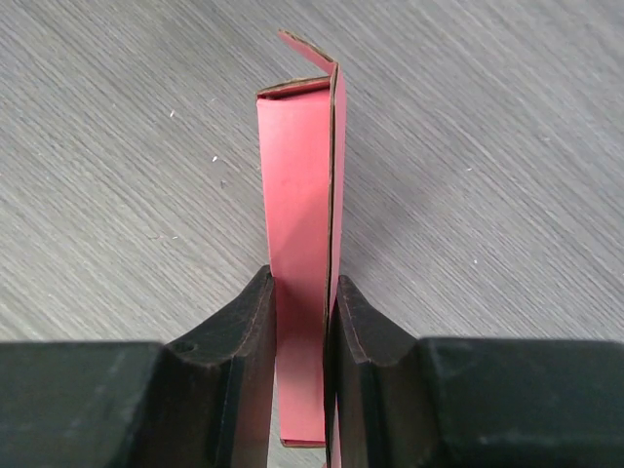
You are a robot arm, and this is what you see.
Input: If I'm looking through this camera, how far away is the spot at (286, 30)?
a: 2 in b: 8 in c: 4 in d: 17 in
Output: b
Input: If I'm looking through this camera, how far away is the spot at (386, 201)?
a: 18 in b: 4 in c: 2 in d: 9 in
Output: d
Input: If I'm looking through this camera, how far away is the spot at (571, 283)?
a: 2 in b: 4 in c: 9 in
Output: c
